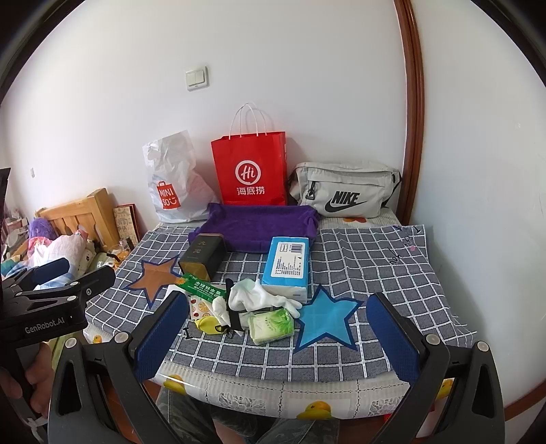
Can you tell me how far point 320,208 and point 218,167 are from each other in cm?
36.9

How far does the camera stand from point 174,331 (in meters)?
0.087

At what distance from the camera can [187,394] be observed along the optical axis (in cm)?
26.4

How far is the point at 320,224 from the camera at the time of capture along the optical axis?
2.172 ft

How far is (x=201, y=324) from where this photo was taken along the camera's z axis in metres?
0.356

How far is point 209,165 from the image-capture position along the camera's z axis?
77.9cm

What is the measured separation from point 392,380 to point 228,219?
2.156 feet

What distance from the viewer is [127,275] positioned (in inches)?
19.19

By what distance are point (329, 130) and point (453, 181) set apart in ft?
1.514

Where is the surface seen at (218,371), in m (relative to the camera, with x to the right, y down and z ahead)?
(-0.099, 0.233, 0.290)

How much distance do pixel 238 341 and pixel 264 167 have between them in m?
0.509

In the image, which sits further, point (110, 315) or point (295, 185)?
point (295, 185)

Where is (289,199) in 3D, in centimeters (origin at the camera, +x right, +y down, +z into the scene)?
(4.5, -12.0, 75.8)

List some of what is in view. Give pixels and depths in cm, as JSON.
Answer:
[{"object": "folded purple towel", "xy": [259, 224], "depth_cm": 67.9}, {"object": "dark tin", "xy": [204, 258], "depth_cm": 46.0}, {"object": "green sachet", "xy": [203, 286], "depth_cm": 40.8}, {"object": "green tissue pack", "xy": [271, 323], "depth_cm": 35.1}, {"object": "blue star", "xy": [324, 319], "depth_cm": 37.1}, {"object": "blue tissue pack", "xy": [287, 265], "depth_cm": 43.4}]

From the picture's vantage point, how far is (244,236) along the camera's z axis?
0.626 meters

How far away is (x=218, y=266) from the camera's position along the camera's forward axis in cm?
52.1

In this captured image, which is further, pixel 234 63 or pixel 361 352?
pixel 234 63

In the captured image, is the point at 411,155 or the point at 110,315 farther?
the point at 411,155
